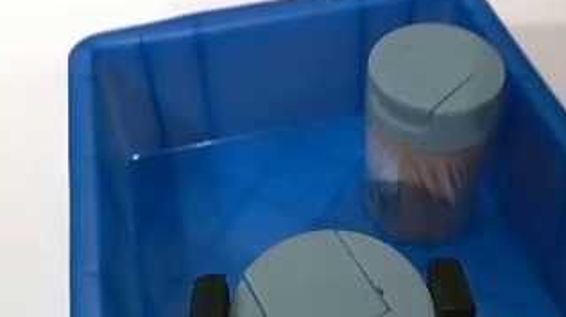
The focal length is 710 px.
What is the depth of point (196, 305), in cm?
17.4
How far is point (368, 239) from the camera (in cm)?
18.2
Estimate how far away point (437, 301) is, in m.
0.17
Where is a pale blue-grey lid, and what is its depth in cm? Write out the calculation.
Location: (434, 83)
Edges: (368, 87), (502, 87)
Size in pixels = 502 - 368 = 134 px
Physical size ≈ 4.6 cm
Depth = focal length * physical size / size in pixels = 710 * 4.6 / 134 = 24.4 cm
